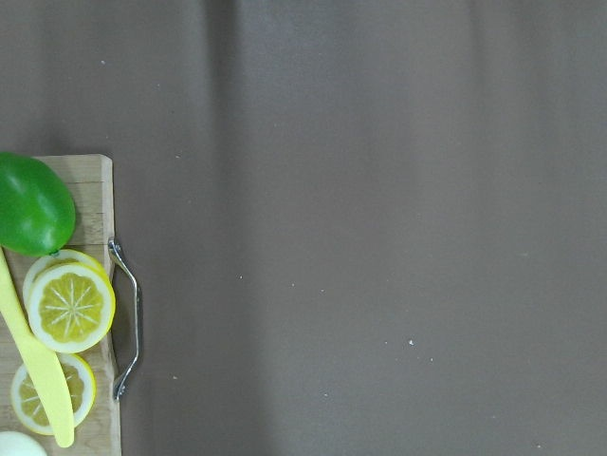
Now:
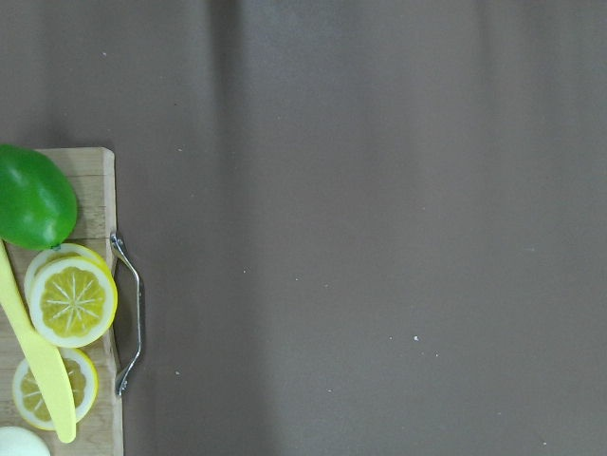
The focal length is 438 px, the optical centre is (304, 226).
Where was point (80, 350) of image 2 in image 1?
[78, 355]
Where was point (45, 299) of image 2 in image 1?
[44, 305]
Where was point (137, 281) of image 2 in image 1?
[135, 287]
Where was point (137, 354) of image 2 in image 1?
[135, 359]
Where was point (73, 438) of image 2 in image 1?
[71, 443]
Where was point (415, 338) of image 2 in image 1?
[410, 343]
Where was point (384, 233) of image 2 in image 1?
[379, 238]
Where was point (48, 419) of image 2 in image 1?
[47, 424]
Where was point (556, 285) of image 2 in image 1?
[549, 290]
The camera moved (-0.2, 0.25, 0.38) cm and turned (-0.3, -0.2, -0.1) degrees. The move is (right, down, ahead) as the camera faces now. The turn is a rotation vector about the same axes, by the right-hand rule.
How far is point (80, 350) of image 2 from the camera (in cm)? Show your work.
Match in image 1: (78, 355)
Lens distortion: small
With the camera's turn undone = (78, 355) rotated by (0.3, 0.2, 0.1) degrees = (80, 352)
Disparity in y = 352 - 350 = 2 px, too small to triangulate
Depth by eye ≈ 30.6 cm
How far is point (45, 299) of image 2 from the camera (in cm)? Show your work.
Match in image 1: (44, 305)
Lens distortion: small
With the camera's turn undone = (44, 305) rotated by (0.3, 0.2, 0.1) degrees = (46, 302)
Disparity in y = 302 - 299 = 3 px, too small to triangulate
Depth by eye ≈ 29.3 cm
